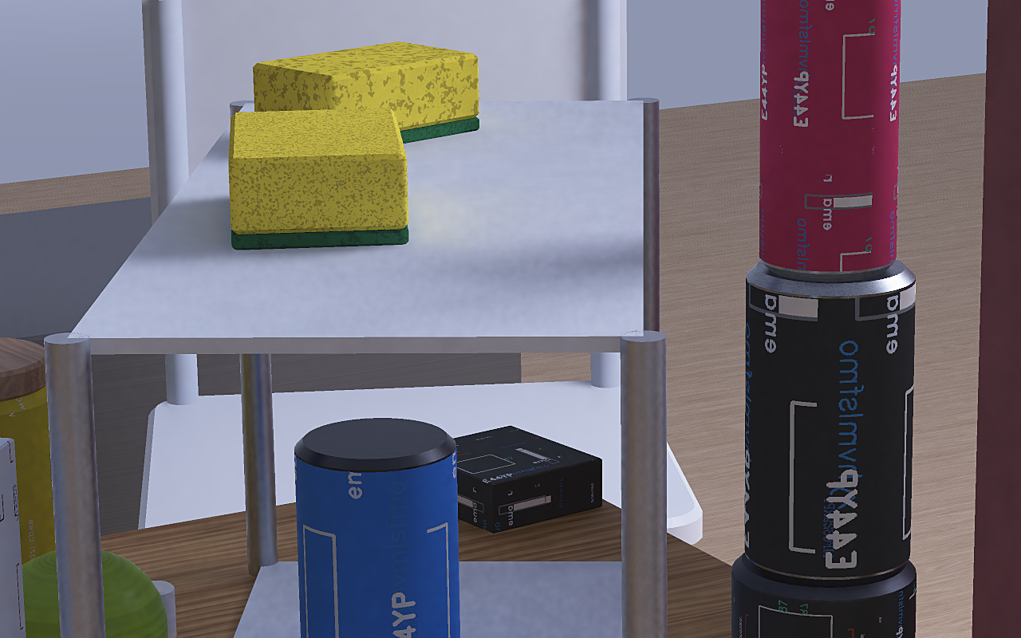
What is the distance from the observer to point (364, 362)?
3115 mm

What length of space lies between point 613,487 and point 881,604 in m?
1.185

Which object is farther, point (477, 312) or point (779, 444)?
point (779, 444)

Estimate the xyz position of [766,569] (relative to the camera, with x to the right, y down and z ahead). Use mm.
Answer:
(101, 99, 1150)

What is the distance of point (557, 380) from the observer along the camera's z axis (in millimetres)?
4374

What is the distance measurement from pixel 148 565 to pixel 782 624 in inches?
18.66

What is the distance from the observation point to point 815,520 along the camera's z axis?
3.713 feet

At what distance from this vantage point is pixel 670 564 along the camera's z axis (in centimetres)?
150.6

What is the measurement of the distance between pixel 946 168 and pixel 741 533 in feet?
7.806

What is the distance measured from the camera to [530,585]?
146.0cm

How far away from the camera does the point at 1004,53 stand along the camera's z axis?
5.841 feet

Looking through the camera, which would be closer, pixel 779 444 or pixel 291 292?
pixel 291 292

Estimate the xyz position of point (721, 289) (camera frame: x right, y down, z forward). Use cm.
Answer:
(35.6, -5.1, 491.8)

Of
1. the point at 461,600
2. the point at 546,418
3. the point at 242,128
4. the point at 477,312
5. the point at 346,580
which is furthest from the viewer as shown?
the point at 546,418

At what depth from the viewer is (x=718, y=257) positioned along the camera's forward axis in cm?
514.4

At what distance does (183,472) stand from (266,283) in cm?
133.3

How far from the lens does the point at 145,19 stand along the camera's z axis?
8.226ft

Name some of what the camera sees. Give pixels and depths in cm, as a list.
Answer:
- box (522, 479): 156.3 cm
